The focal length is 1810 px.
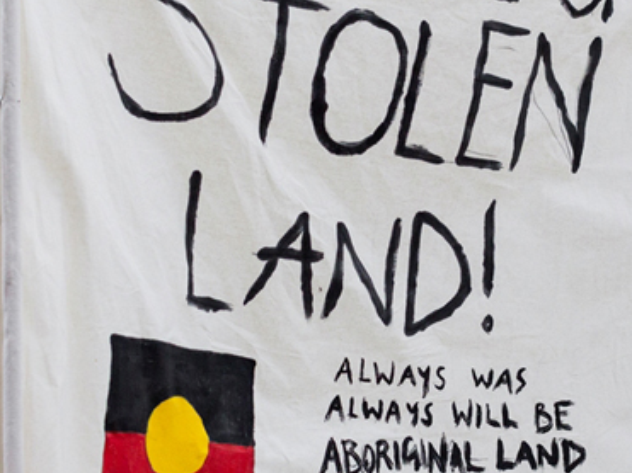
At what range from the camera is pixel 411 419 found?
330cm

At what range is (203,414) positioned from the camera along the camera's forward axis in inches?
123

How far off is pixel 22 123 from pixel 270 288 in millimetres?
533

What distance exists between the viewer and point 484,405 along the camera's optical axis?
3.35 m

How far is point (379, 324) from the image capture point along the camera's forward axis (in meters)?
3.34

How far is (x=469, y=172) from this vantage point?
351 cm

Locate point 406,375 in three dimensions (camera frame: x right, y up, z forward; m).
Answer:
(0.17, -0.26, 3.33)

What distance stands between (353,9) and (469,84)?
0.91 ft

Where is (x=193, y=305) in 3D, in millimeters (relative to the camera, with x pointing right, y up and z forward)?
(-214, -120, 3180)

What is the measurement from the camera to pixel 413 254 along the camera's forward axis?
11.1 feet

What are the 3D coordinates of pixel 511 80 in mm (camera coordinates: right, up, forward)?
(392, 312, 3593)

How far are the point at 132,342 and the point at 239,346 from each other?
0.21m

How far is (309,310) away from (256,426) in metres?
0.24

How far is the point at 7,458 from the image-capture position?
9.35ft

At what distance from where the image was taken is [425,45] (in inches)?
139

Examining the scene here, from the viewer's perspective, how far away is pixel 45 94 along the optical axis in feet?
10.2

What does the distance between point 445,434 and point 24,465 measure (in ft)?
2.66

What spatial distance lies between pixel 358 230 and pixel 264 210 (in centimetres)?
19
